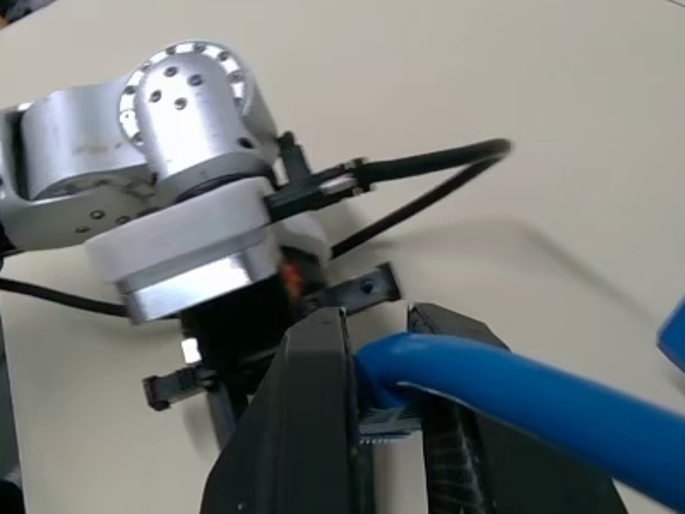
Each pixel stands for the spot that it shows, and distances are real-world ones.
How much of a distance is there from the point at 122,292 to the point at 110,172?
70mm

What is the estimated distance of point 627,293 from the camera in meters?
0.258

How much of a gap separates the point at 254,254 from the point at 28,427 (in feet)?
0.578

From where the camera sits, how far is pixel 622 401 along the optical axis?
0.178 feet

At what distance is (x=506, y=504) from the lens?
0.203ft

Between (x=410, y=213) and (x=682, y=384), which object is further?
(x=410, y=213)

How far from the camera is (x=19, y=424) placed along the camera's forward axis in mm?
298

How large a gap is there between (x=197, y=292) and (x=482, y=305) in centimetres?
12.9

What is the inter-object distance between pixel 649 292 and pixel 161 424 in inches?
7.85

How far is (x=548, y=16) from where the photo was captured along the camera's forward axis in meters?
0.381

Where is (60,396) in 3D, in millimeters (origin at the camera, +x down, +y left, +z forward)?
(64, 129, 301)

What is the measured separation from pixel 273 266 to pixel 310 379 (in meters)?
0.119

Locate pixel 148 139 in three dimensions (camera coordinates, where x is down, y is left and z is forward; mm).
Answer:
(-42, 69, 239)

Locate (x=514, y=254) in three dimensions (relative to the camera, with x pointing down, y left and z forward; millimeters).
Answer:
(-1, -71, 282)

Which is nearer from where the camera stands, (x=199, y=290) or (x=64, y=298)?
(x=199, y=290)

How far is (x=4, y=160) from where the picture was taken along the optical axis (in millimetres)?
246

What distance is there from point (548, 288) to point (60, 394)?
0.218 metres

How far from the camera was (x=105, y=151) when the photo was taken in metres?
0.244

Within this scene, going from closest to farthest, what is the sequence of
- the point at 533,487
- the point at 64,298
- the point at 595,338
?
the point at 533,487 → the point at 595,338 → the point at 64,298

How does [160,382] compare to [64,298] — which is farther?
[64,298]

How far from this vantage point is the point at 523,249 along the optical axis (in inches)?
11.13

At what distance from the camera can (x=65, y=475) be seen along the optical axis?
27.5cm

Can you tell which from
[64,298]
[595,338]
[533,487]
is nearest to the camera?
[533,487]
